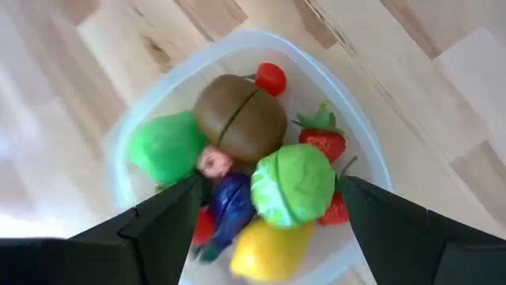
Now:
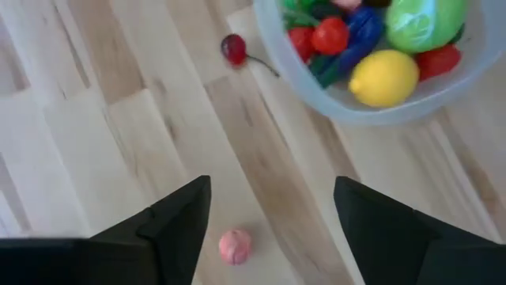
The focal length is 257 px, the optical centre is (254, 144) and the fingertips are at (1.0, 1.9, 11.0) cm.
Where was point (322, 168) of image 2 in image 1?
out of view
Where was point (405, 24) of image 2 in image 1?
[262, 212]
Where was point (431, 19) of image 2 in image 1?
[283, 212]
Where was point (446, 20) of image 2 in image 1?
[300, 208]
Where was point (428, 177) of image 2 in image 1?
out of view
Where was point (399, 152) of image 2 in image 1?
out of view
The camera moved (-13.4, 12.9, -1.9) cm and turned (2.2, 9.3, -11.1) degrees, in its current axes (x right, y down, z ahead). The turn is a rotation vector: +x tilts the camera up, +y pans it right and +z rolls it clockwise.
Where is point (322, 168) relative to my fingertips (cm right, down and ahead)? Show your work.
Same point in image 1: out of view, so can't triangulate
Depth ≈ 21.8 cm
Right of the camera = (x - centre x) × depth / focal length = (322 - 254) × 21.8 / 257 = 5.8 cm
Down from the camera = (y - centre y) × depth / focal length = (168 - 144) × 21.8 / 257 = 2.0 cm
Offset = (right, down, depth) - fingertips = (5.8, 2.0, 21.8) - (1.0, 1.9, 11.0) = (4.8, 0.1, 10.8) cm
Would the fingertips close on that exact spot? no
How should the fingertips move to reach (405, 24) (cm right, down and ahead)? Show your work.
Same point in image 1: (262, 212)
Lens distortion: small
Corrected for the turn = (262, 212) rotated by (-2.2, -9.3, 11.1) degrees = (206, 220)
Shift in x = 206 - 405 = -199 px
Pixels from centre = 206 - 254 = -48 px
Depth = (focal length × move right - pixels from centre × move ahead) / shift = (257 × (-13.4) - (-48) × (-1.9)) / (-199) = (-3443.8 - 91.2) / (-199) = -3535 / (-199) = 17.8 cm
Right of the camera ≈ 10.6 cm
Down from the camera ≈ -8.4 cm
Offset = (right, down, depth) - fingertips = (10.6, -8.4, 17.8) - (1.0, 1.9, 11.0) = (9.6, -10.3, 6.8) cm
Would the fingertips close on that exact spot? no
